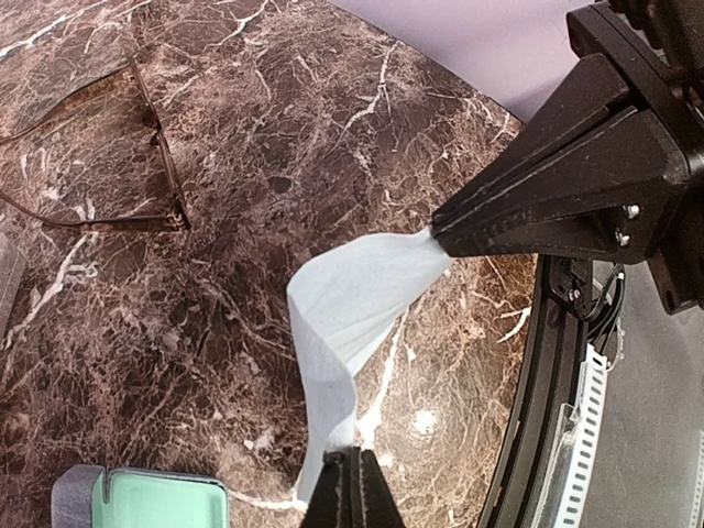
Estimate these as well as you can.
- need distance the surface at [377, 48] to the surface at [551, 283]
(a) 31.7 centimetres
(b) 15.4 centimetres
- a
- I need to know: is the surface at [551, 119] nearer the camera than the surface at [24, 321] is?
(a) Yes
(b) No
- a
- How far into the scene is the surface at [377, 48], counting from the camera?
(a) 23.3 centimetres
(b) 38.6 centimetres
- b
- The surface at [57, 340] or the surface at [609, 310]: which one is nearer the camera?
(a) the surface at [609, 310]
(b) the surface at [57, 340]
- b
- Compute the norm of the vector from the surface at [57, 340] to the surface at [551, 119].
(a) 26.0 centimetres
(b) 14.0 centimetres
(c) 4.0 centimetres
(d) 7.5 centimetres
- a
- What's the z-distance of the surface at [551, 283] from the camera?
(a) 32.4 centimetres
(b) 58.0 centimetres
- a
